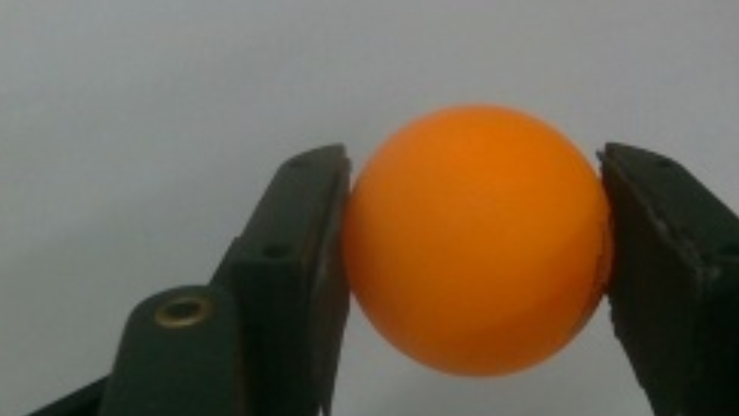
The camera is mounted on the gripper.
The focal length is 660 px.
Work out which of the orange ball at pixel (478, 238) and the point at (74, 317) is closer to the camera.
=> the orange ball at pixel (478, 238)
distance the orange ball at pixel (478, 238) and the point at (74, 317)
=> 0.138 meters
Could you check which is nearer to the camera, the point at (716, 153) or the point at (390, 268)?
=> the point at (390, 268)
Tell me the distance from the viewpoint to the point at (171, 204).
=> 0.197 meters
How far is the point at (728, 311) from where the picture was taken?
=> 0.068 meters
